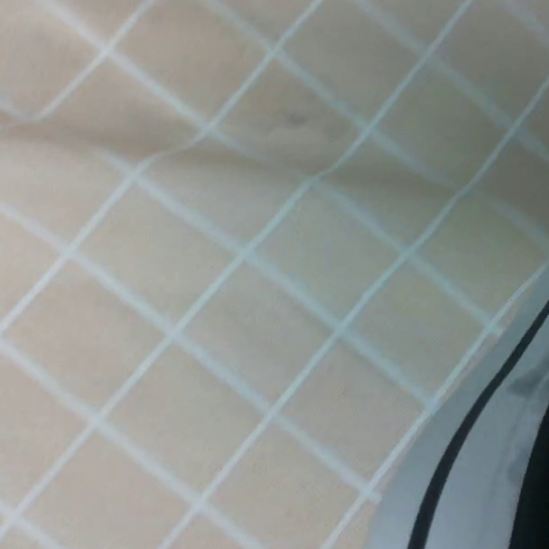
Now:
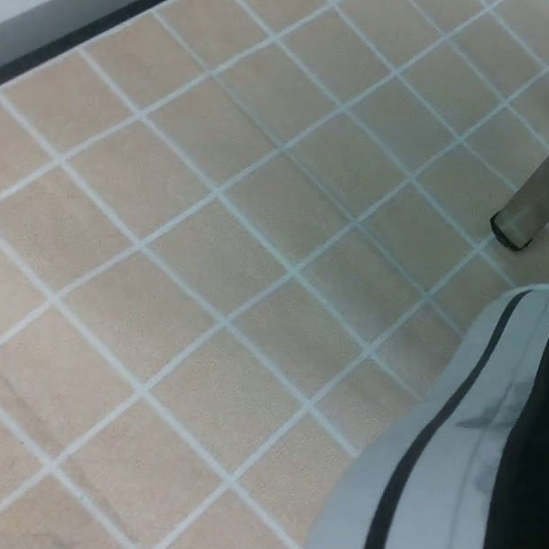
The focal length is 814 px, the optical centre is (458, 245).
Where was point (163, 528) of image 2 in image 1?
[371, 114]
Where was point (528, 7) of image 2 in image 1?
out of view
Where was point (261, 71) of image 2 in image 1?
out of view
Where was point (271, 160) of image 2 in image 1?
out of view
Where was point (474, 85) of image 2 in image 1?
out of view
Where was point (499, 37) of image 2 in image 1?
out of view
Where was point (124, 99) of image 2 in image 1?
out of view
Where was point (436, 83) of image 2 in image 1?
out of view
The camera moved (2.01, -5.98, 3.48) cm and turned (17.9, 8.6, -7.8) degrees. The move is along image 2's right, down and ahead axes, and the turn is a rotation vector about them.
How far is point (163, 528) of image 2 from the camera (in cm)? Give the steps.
Same point in image 1: (371, 114)
Lens distortion: small
Corrected for the turn = (371, 114) rotated by (-17.9, -8.6, 7.8) degrees = (246, 351)
Shift in y = 351 − 528 = -177 px
Pixels from centre = 351 − 245 = 106 px
Depth = (focal length × move down − pixels from centre × move ahead) ÷ shift = (814 × (-5.98) − 106 × 3.48) ÷ (-177) = (-4867.72 − 368.88) ÷ (-177) = -5236.6 ÷ (-177) = 29.6 cm
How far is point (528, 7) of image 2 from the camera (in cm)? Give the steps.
Same point in image 1: out of view, so can't triangulate
Estimated depth ≈ 48.3 cm
